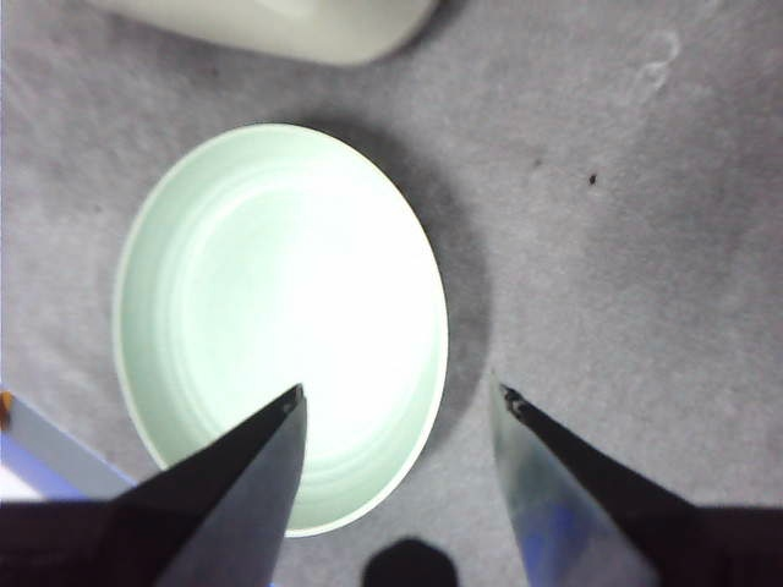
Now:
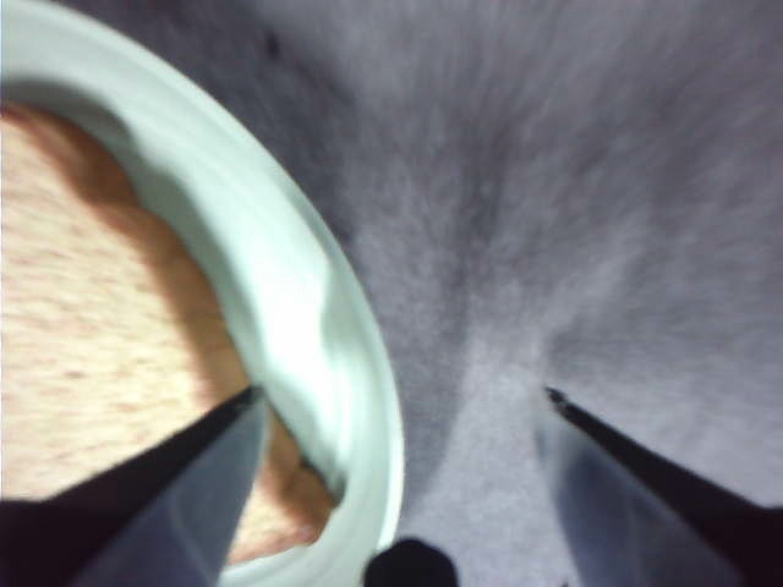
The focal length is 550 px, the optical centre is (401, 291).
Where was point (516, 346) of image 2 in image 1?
[725, 377]
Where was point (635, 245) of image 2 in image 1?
out of view
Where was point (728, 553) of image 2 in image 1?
on the gripper
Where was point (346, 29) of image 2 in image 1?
[632, 165]
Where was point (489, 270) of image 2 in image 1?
[710, 320]
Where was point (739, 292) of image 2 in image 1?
out of view
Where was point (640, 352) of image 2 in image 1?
out of view
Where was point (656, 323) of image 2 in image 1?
out of view
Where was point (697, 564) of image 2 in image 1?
on the gripper
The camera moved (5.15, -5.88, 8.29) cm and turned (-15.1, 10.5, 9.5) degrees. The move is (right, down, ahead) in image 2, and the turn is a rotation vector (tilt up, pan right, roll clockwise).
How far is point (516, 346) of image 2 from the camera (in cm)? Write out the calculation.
Same point in image 1: (725, 377)
Lens distortion: small
Corrected for the turn = (725, 377) rotated by (15.1, -10.5, -9.5) degrees = (600, 188)
Disparity in y = 188 - 346 = -158 px
Pixels from centre = 188 - 291 = -103 px
Depth = (focal length × move down - pixels from centre × move ahead) / disparity = (550 × (-5.88) - (-103) × 8.29) / (-158) = (-3234 - (-853.87)) / (-158) = -2380.13 / (-158) = 15.1 cm
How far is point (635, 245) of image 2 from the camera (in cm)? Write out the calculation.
Same point in image 1: out of view, so can't triangulate
Depth ≈ 13.4 cm
